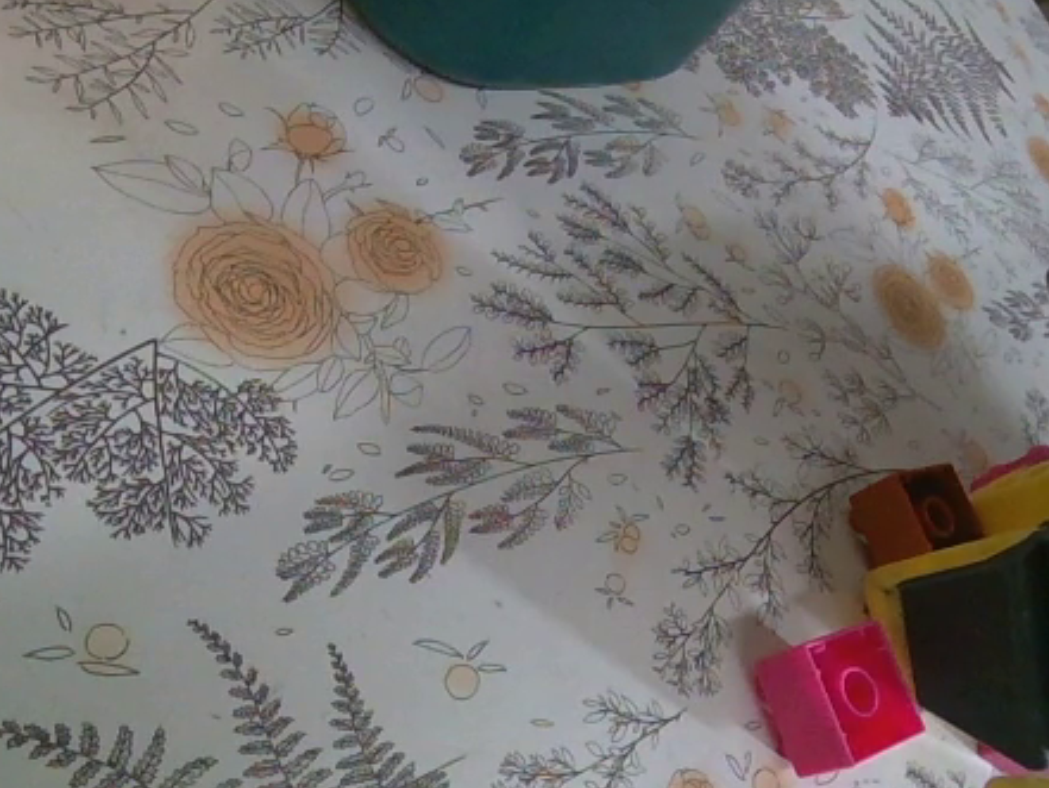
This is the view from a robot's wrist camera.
Scanning this image right to left, as in Arabic, would you reach the pink lego at x=833, y=693 before or after the centre?
before
If a grasp were aimed at the exact centre of this view, on which side of the pink lego at x=833, y=693 would the gripper close, right or left?
left
